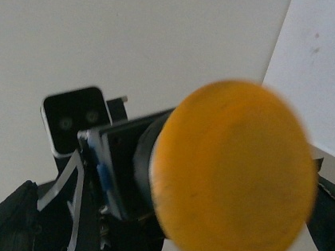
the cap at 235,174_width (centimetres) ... 4
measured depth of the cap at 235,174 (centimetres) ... 6
